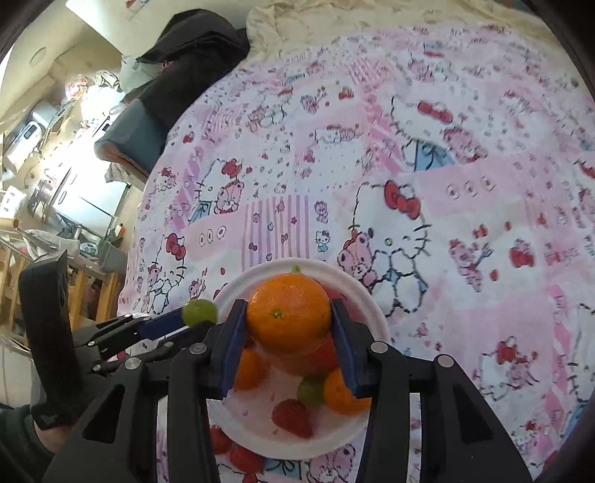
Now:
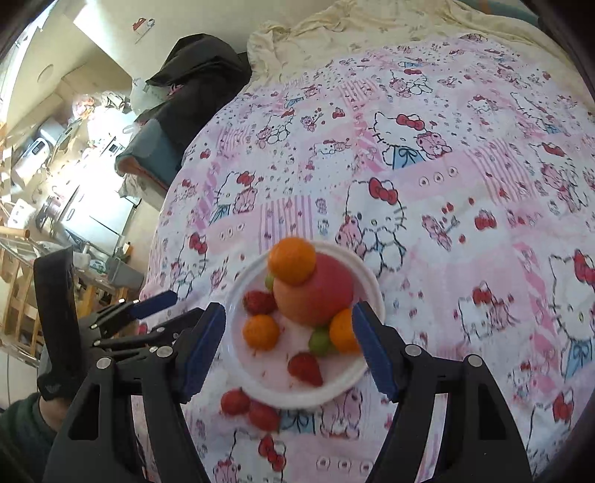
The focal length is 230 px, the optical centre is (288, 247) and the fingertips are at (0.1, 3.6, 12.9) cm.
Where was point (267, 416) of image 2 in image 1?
[250, 460]
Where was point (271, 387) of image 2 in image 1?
[253, 429]
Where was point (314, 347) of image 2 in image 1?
[302, 396]
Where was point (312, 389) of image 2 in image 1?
[300, 440]
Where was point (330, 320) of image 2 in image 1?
[324, 376]
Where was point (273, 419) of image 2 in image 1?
[255, 463]
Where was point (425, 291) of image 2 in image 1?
[444, 343]
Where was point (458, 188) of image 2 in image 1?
[493, 206]
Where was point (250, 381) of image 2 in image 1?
[230, 419]
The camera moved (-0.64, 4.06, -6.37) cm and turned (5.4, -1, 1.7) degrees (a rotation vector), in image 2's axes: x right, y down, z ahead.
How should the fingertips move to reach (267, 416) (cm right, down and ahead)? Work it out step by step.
Same point in image 1: (250, 460)
Lens distortion: too large to triangulate
Depth by eye ≈ 18.7 cm
Right of the camera ≈ -2.1 cm
Down from the camera ≈ 17.4 cm
Offset = (right, down, depth) - fingertips = (-2.1, 17.4, 18.7) - (0.1, 3.6, 12.9) = (-2.2, 13.8, 5.8) cm
Is that point where the fingertips would close? no
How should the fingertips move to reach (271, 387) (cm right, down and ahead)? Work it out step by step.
Same point in image 1: (253, 429)
Lens distortion: too large to triangulate
Depth by eye ≈ 21.5 cm
Right of the camera ≈ -1.8 cm
Down from the camera ≈ 15.2 cm
Offset = (right, down, depth) - fingertips = (-1.8, 15.2, 21.5) - (0.1, 3.6, 12.9) = (-1.9, 11.6, 8.6) cm
Is that point where the fingertips would close? no
